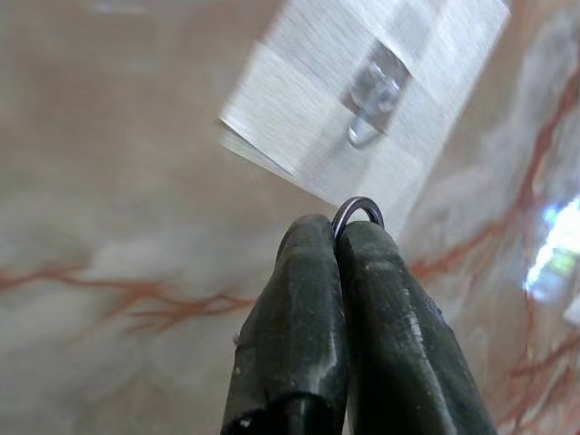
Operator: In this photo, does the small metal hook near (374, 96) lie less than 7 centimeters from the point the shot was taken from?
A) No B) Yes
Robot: A) No
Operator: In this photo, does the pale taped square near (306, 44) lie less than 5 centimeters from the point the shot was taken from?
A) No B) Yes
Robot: A) No
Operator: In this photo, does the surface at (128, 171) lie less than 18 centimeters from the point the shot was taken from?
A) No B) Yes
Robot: B) Yes
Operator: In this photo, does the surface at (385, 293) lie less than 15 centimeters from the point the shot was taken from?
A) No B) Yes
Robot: B) Yes
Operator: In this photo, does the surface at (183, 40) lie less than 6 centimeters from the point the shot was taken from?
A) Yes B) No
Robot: B) No
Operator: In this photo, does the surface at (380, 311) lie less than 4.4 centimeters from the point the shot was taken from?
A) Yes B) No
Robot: B) No
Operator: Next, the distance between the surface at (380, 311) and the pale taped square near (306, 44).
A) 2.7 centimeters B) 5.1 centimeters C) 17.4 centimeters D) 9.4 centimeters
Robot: D) 9.4 centimeters
